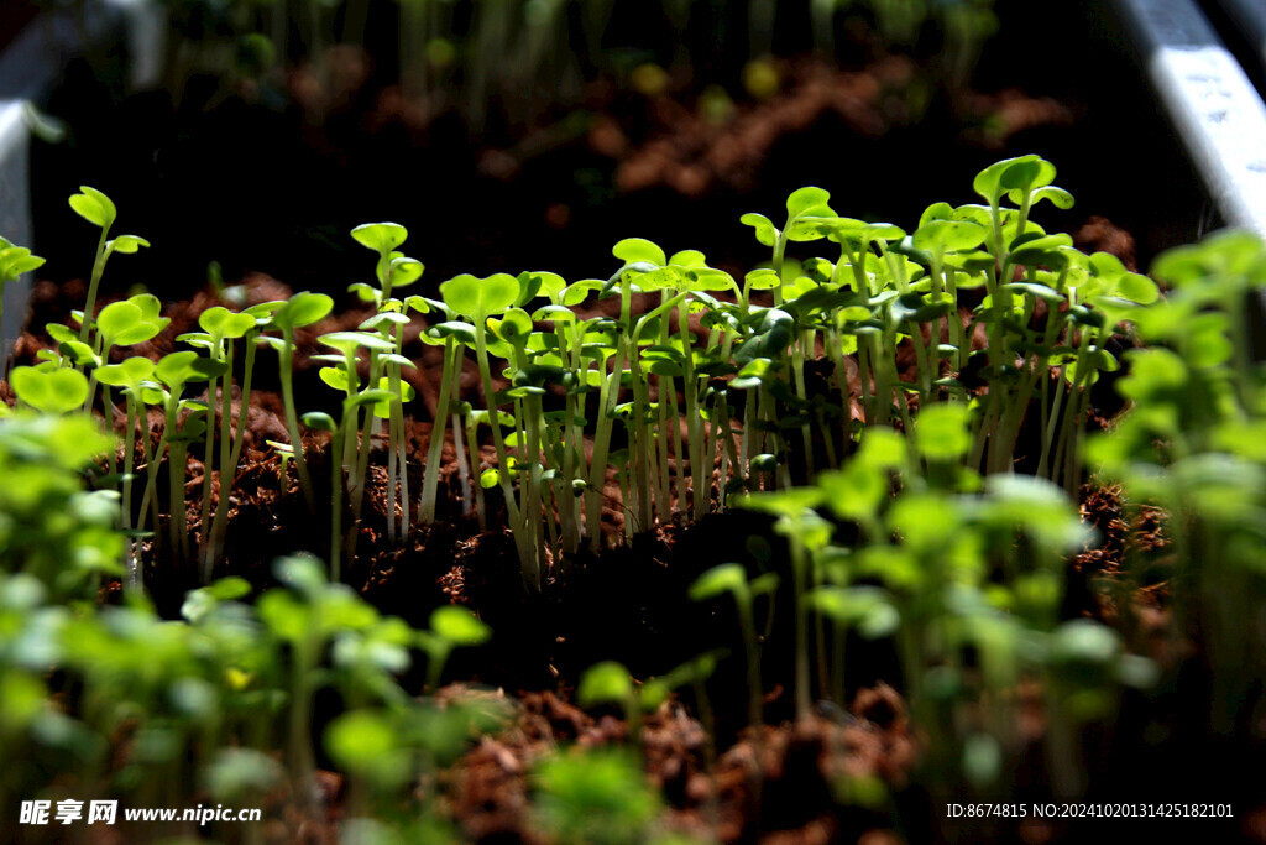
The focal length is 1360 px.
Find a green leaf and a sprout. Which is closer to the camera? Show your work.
Green leaf: at (50, 387), depth ≈ 22.7 cm
Sprout: at (286, 356), depth ≈ 25.7 cm
Comparison: 22.7 < 25.7
Closer: green leaf
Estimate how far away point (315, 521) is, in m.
0.280
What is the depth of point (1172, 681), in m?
0.205
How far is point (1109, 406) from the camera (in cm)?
31.4
